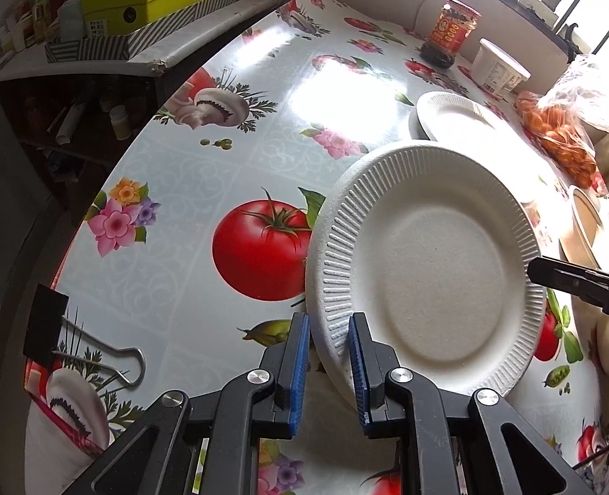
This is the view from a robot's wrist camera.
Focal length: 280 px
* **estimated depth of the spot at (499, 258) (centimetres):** 16.1
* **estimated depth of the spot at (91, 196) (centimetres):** 69.9
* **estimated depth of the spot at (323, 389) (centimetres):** 13.9
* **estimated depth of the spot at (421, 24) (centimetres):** 46.1
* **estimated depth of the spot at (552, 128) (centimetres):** 33.9
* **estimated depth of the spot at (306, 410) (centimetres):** 13.2
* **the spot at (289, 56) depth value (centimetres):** 28.3
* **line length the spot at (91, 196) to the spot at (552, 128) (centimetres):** 119.3
